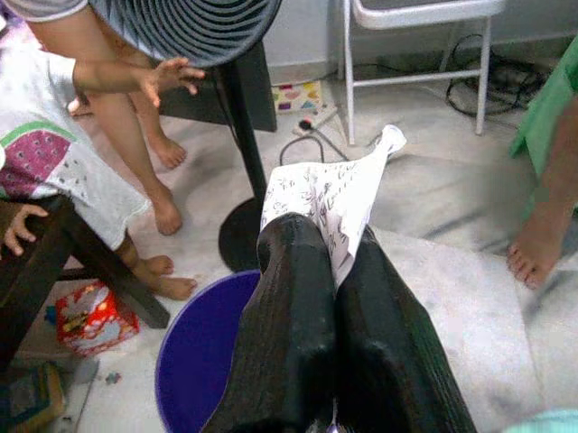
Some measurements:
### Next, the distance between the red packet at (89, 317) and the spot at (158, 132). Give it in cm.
65.7cm

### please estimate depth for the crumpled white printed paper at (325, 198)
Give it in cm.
9.4cm

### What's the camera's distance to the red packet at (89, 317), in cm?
80.2cm

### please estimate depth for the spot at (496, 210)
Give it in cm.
97.2cm

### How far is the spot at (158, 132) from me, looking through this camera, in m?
1.227m

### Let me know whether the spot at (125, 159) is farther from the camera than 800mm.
yes

